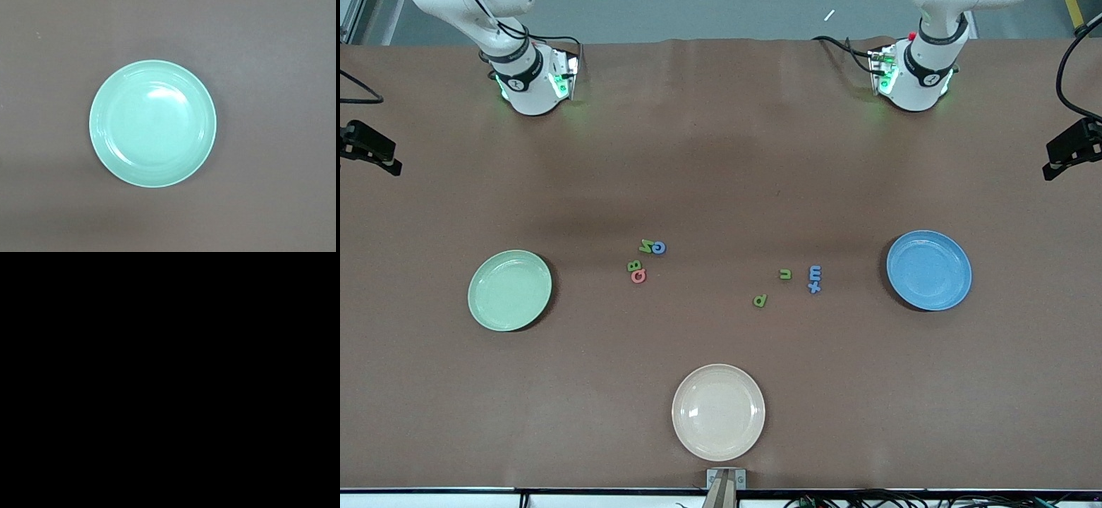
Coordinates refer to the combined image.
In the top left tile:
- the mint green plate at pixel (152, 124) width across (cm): 19.9
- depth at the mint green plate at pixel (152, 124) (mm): 599
